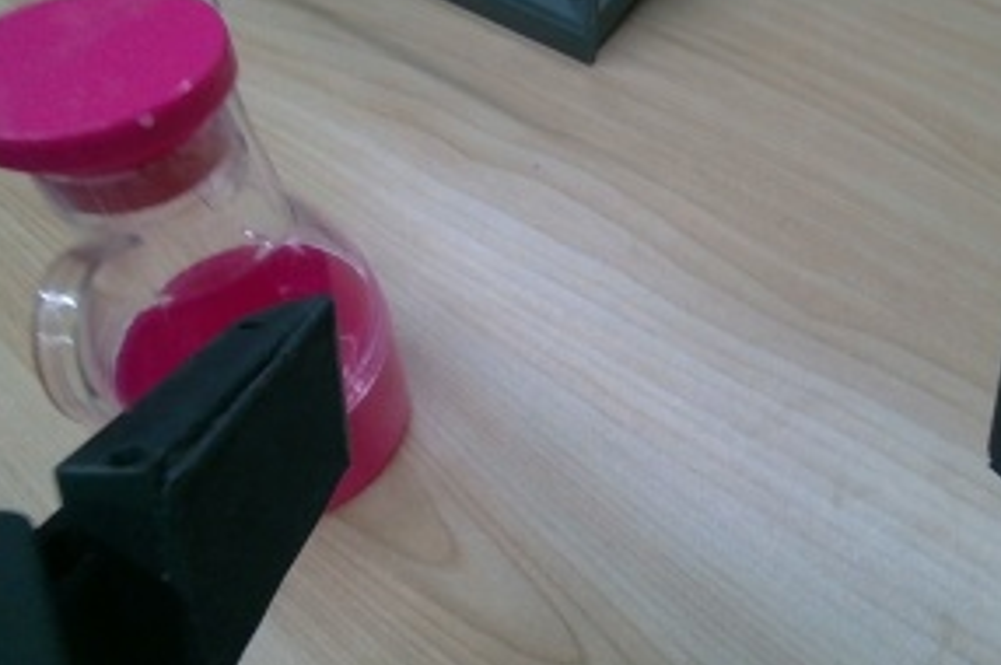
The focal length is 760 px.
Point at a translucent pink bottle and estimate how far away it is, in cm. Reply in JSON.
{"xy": [82, 89], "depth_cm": 11.3}
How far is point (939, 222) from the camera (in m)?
0.261
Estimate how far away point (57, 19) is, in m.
0.124
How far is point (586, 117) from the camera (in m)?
0.293
